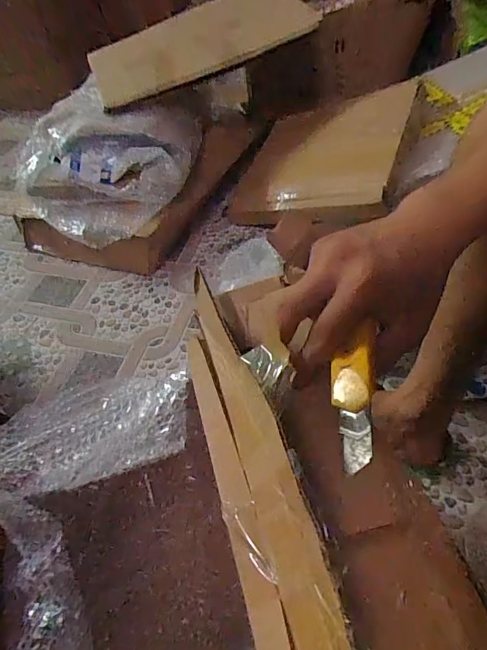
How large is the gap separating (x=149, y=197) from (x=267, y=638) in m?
0.812

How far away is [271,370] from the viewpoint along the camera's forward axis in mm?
231

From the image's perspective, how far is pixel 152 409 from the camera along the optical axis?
366 mm

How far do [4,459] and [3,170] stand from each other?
1.262m

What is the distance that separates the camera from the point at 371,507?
265 mm

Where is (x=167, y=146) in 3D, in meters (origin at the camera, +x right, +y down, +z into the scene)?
(-0.165, -0.387, 0.908)

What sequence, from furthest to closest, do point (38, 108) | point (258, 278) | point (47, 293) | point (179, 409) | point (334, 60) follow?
point (38, 108) → point (334, 60) → point (47, 293) → point (258, 278) → point (179, 409)

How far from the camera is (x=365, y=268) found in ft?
0.814

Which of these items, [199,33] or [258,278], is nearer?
[258,278]

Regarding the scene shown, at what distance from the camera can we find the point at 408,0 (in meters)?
0.958

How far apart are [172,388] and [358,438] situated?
192mm

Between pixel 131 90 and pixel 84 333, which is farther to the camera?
pixel 131 90

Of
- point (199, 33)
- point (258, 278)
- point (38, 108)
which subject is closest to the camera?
point (258, 278)

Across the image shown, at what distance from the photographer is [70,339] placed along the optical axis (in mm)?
842

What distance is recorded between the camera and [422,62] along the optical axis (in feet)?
3.722

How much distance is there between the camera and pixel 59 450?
371 millimetres

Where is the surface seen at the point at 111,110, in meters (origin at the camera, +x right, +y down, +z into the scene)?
(-0.294, -0.476, 0.929)

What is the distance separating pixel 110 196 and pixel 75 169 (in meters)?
0.094

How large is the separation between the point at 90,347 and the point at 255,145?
0.693m

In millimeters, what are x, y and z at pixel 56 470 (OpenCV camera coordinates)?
(-165, 128, 368)

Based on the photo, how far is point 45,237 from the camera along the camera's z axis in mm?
989

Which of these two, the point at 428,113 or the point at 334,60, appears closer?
the point at 428,113

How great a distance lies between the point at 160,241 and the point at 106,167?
0.614 feet
